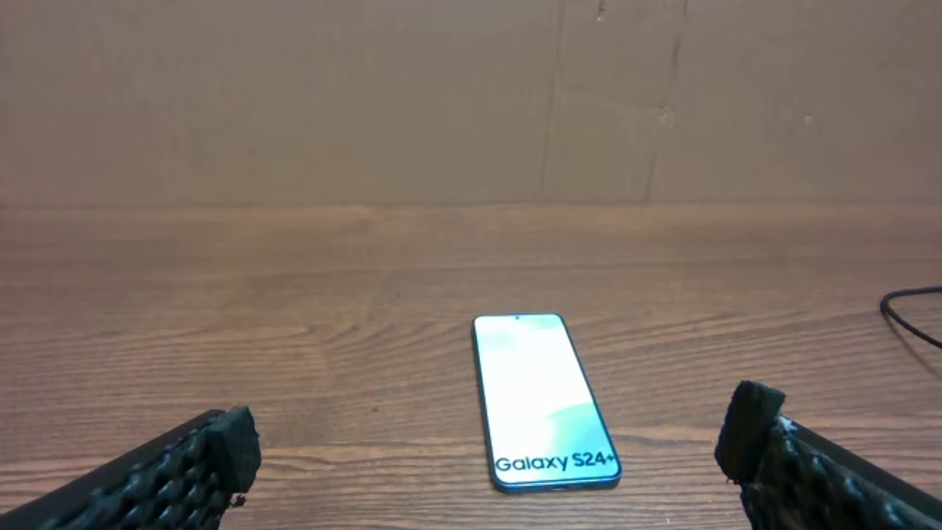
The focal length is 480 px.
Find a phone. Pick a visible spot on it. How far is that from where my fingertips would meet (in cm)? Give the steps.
Where the fingertips would meet: pixel (467, 434), depth: about 9.5 cm
Phone: pixel (551, 448), depth: about 28.9 cm
Ahead = object depth - fingertip depth = 28.9 - 9.5 = 19.4 cm
Right of the fingertips: about 4.9 cm
Down from the fingertips: about 7.7 cm
Distance = sqrt(ahead^2 + right^2 + down^2) = sqrt(19.4^2 + 4.9^2 + 7.7^2) = 21.4 cm
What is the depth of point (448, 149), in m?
0.580
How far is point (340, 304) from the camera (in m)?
0.423
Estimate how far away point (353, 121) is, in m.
0.553
